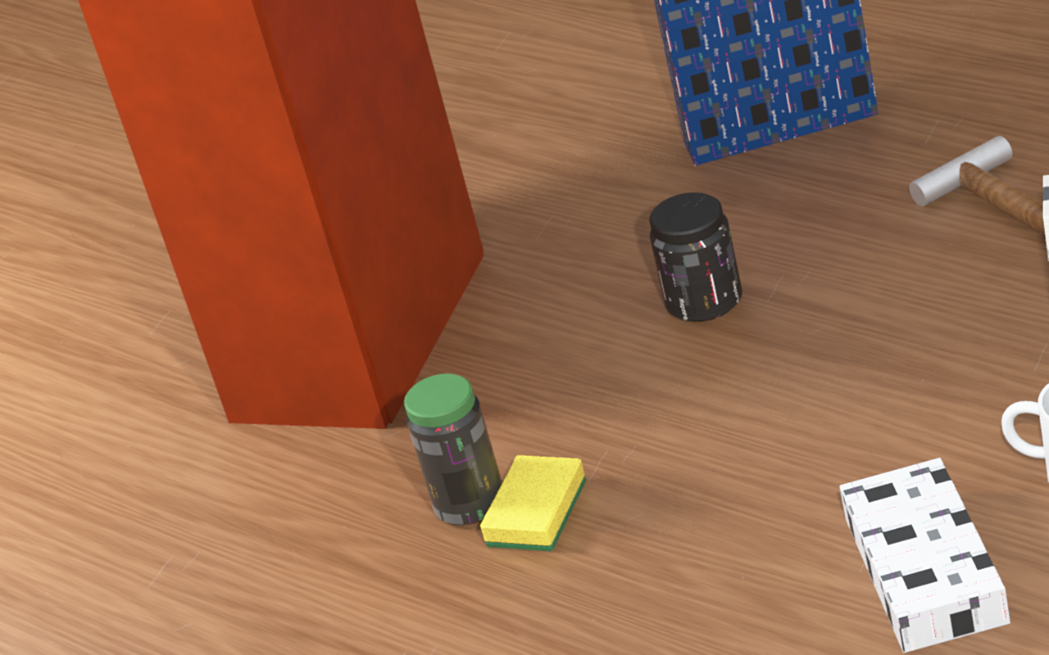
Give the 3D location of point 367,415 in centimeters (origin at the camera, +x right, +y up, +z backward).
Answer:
(-15.0, -8.4, -253.3)

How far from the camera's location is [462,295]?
269.3 centimetres

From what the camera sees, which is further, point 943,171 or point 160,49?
point 943,171

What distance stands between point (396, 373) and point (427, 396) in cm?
21.1

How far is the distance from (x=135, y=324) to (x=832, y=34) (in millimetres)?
788

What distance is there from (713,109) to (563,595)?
2.235 ft

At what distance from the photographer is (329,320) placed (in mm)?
2471

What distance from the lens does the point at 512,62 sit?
10.034 ft

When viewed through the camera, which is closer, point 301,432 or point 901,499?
point 901,499

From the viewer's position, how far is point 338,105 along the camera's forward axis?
2420 millimetres

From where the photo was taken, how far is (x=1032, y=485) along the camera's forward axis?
2.270m

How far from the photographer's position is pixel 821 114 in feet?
9.141

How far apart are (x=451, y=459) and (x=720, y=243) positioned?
1.206 ft

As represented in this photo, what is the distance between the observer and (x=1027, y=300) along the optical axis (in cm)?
248.2

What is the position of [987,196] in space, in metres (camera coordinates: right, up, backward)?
(0.457, 0.129, -2.607)

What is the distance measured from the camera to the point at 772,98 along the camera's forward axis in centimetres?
276.6

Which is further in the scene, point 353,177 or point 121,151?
point 121,151
